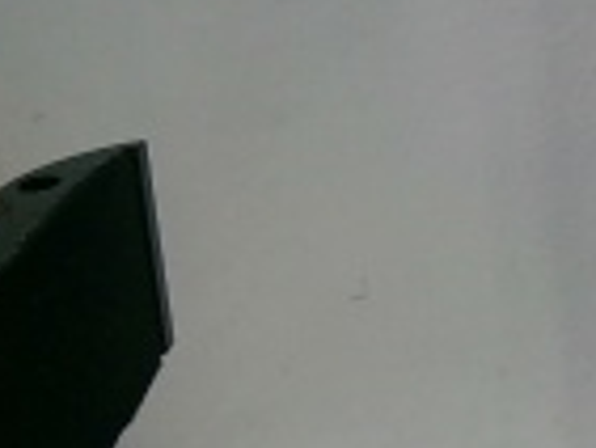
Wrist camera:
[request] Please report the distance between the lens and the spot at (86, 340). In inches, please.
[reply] approx. 3.6 in
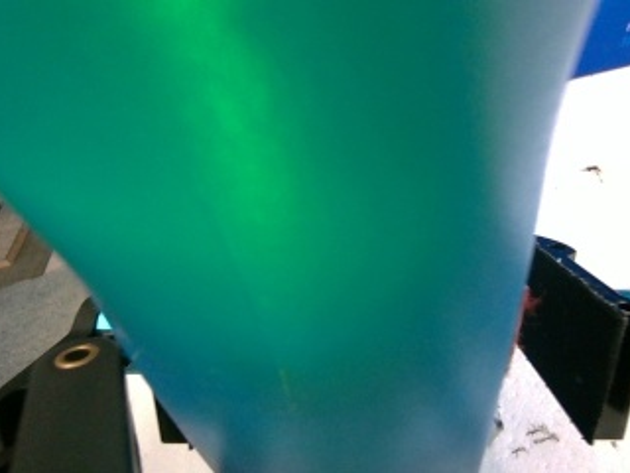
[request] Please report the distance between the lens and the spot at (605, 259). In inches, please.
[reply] approx. 7.0 in
